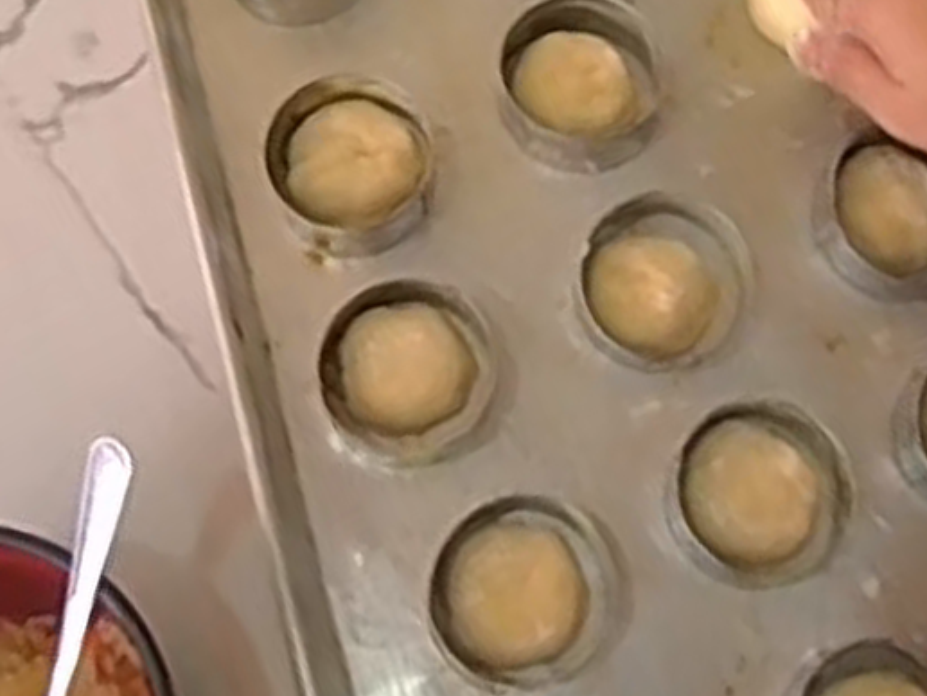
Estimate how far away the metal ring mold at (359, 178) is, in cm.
53.7
